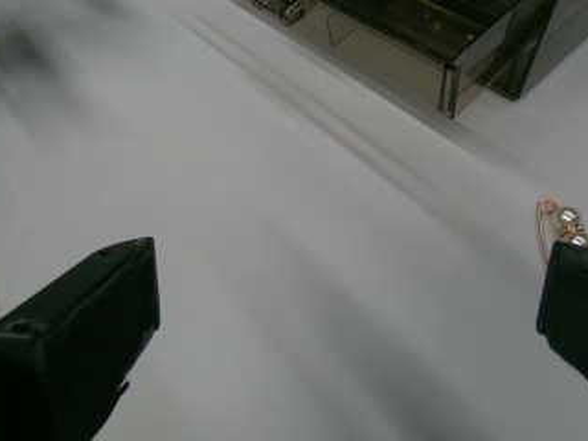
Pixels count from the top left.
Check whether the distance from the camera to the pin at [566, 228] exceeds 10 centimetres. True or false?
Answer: True.
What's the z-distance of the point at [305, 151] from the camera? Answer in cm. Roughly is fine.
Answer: Approx. 23 centimetres.
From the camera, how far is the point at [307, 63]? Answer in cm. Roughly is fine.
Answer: Approx. 26 centimetres.
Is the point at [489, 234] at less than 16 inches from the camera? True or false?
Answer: True.
